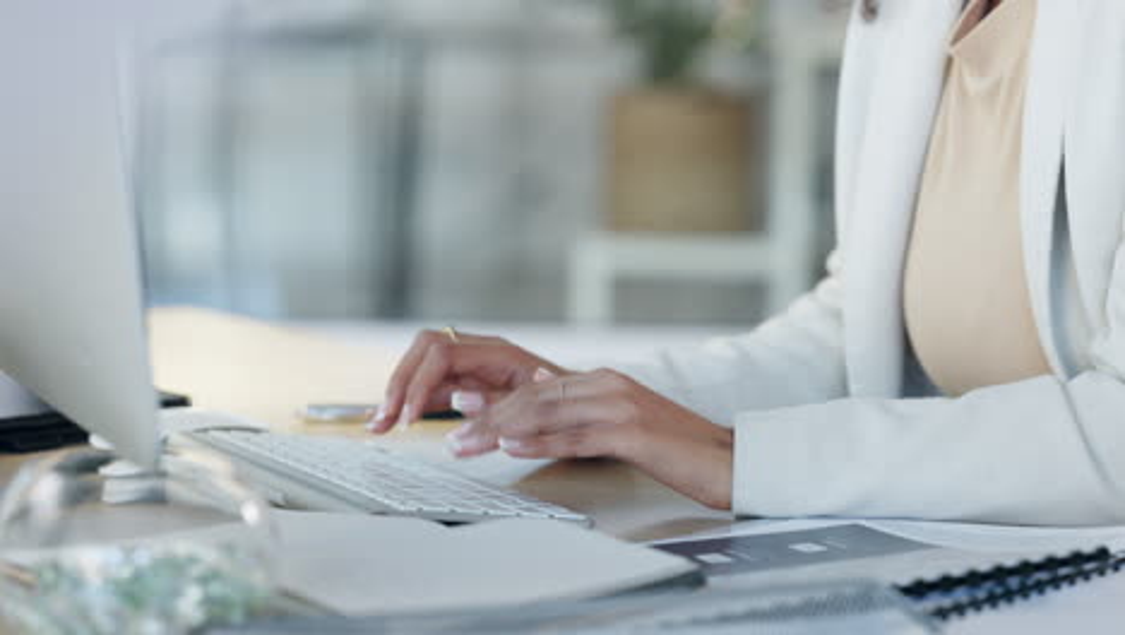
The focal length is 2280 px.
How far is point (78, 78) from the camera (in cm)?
107.4
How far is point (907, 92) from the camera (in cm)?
167.6
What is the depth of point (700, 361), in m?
1.67
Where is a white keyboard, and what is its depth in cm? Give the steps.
Pixel: (371, 479)
Edge pixels: (188, 436), (587, 523)
Apparent size = √((587 - 188)² + (523 - 436)²) = 408 px
True size ≈ 23.3 cm
Distance = focal length · true size / apparent size = 2280 · 23.3 / 408 = 130.2 cm
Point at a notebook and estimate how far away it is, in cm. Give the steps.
Pixel: (455, 564)
Edge pixels: (277, 559), (695, 568)
Apparent size = √((695 - 277)² + (568 - 559)²) = 418 px
True size ≈ 19.6 cm
Distance = focal length · true size / apparent size = 2280 · 19.6 / 418 = 106.9 cm
